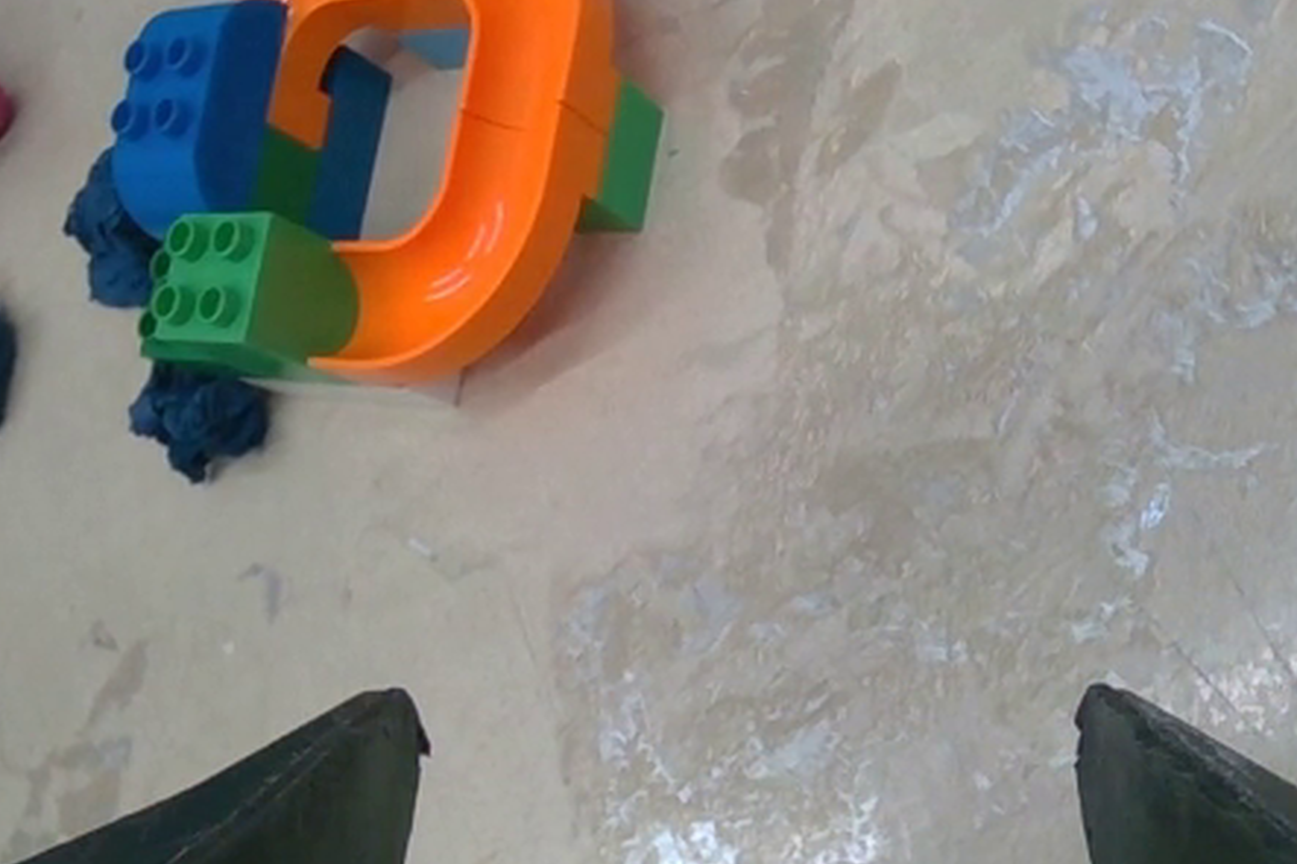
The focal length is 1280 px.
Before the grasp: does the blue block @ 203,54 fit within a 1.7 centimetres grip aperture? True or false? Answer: false
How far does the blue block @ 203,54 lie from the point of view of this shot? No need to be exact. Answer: 31 centimetres
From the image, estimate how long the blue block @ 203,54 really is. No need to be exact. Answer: 6 centimetres
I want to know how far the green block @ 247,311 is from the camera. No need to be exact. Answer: 29 centimetres
